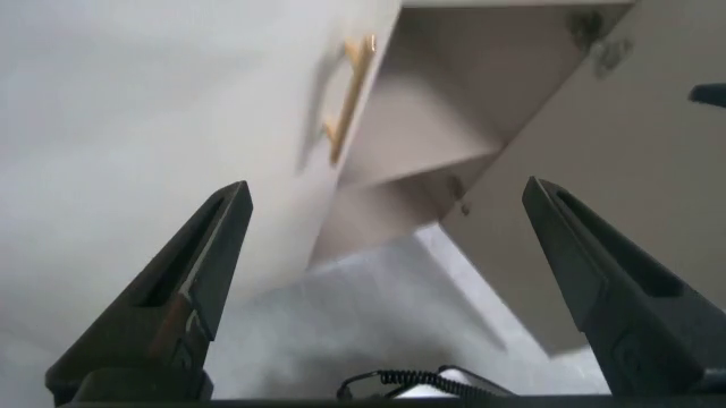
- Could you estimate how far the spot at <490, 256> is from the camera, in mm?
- Approximately 825 millimetres.
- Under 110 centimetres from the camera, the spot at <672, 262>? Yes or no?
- yes
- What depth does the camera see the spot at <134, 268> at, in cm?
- Depth: 40.0 centimetres.
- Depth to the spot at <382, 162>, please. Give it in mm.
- Its depth is about 592 millimetres.
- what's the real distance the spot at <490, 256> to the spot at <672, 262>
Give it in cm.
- It's about 33.2 centimetres.
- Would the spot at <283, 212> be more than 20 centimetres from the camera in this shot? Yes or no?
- yes
